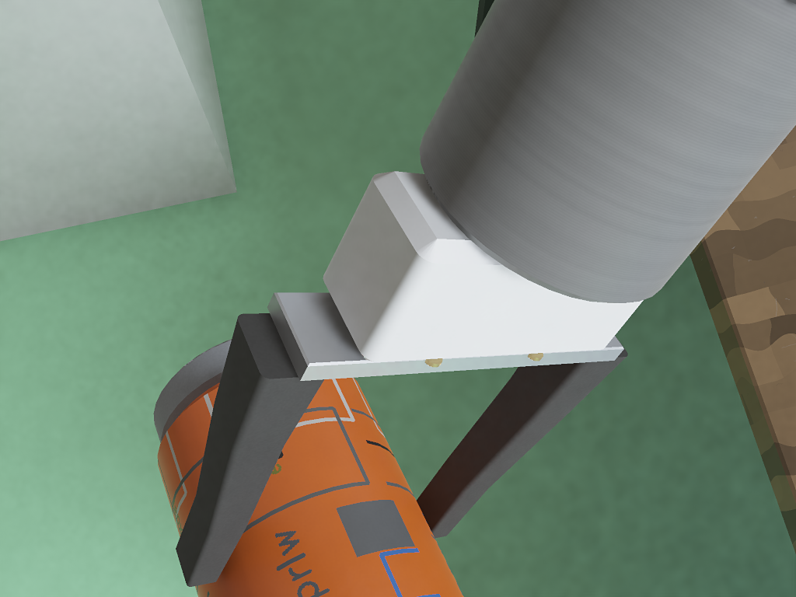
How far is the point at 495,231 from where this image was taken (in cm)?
18.2

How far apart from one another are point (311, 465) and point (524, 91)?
0.152 meters

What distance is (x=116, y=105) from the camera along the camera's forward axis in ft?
4.003

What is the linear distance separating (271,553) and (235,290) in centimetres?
124.7

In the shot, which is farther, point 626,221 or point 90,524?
point 90,524

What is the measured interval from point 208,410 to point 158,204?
1281 millimetres

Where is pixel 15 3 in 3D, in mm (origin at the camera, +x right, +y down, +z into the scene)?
(-426, -328, 996)

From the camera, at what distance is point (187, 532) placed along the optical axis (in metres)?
0.261

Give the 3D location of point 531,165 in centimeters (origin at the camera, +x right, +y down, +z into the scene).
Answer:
(2.6, -2.6, 17.3)

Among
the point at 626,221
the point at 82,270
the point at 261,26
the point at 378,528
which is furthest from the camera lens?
the point at 261,26

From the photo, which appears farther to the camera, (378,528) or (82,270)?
(82,270)

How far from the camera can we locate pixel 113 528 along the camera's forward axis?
1.366m

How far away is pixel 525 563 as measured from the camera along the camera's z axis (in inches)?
52.98

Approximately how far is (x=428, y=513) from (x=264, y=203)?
4.159 ft

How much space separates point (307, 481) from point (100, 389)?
1.246 metres

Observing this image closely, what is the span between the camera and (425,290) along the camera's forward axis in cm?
19.0

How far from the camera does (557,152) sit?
0.555 feet

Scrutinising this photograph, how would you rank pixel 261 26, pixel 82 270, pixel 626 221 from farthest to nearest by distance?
pixel 261 26 → pixel 82 270 → pixel 626 221

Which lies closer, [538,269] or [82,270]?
[538,269]

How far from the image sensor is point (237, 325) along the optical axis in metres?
0.208

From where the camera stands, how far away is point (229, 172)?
1478 millimetres

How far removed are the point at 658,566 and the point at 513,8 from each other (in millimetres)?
1310

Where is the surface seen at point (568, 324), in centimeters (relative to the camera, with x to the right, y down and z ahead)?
(4.3, 0.7, 22.7)
